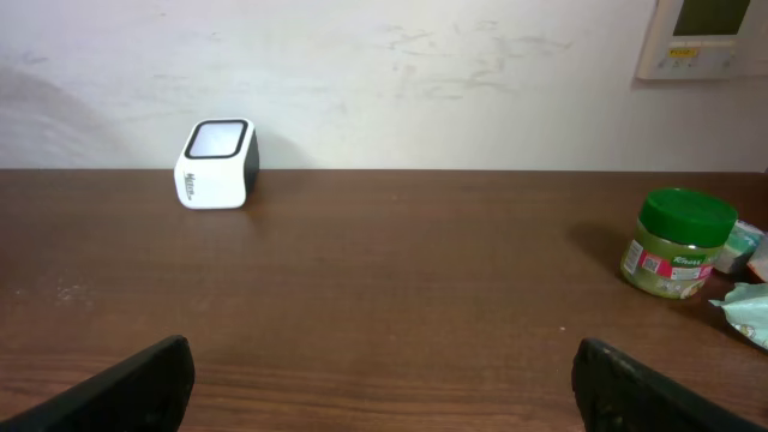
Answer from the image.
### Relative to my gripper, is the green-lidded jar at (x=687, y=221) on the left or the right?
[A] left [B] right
B

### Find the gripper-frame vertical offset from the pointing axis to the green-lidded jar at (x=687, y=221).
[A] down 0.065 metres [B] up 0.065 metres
A

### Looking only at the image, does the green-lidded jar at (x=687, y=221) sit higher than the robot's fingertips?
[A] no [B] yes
B

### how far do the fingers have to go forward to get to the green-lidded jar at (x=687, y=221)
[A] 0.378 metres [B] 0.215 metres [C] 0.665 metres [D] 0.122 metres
B

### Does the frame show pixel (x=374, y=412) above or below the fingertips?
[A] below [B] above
A

